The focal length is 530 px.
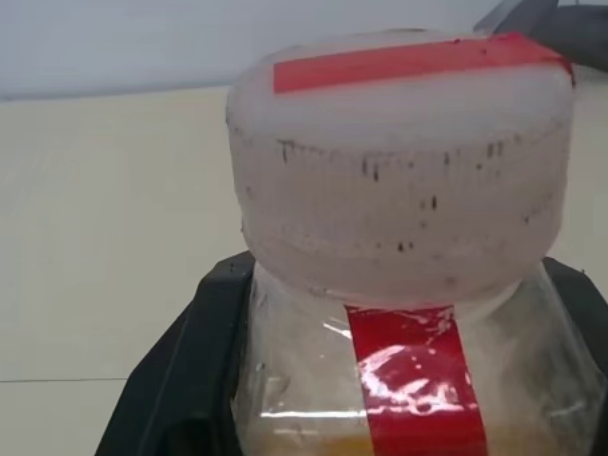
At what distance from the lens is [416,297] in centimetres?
6.1

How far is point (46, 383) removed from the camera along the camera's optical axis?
24.7cm

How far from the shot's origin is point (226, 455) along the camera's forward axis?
6.3 centimetres

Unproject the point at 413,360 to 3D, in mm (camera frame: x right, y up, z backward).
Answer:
(13, -15, -61)

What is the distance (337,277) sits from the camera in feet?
0.201

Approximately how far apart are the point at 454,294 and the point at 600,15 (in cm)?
44.3

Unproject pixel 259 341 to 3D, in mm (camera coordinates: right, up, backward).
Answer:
(-5, -14, -68)

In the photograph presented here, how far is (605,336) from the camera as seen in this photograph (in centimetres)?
6.5

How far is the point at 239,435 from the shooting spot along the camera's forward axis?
6.3 centimetres

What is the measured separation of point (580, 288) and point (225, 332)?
0.049 meters

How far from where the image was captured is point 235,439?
0.063 meters

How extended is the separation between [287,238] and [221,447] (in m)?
0.025

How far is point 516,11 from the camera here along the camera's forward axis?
370mm

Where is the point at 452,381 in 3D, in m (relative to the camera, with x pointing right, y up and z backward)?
(0.017, -0.018, -0.060)

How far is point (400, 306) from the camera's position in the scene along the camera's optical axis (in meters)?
0.062
